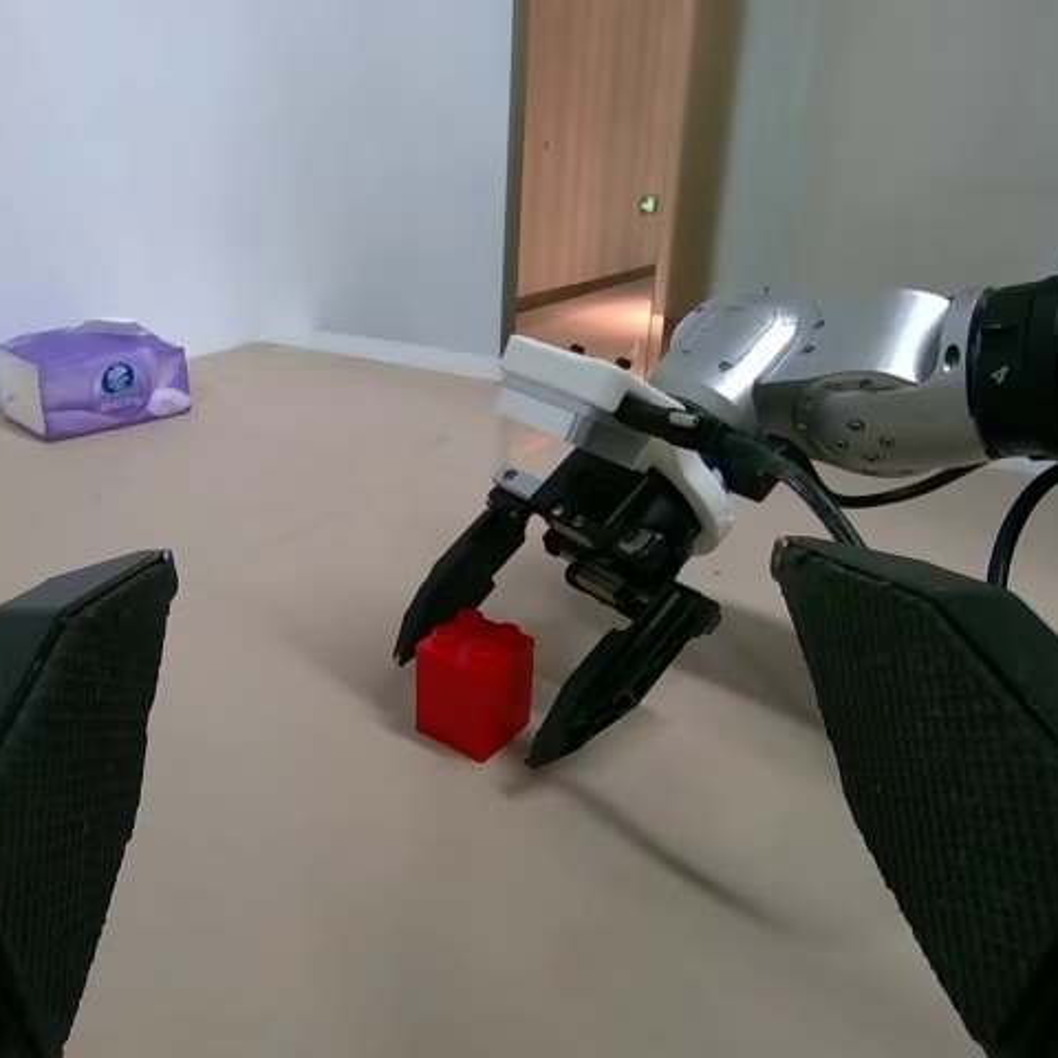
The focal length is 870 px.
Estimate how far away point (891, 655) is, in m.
0.08
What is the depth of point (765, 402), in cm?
31.5
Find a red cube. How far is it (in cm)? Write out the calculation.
Position in the image: (472, 662)
Edges: (474, 611), (474, 759)
Span in pixels = 759 − 611 = 148 px
True span ≈ 5.2 cm
Depth = focal length × true span / span in pixels = 870 × 5.2 / 148 = 30.6 cm
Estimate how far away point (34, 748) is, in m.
0.07
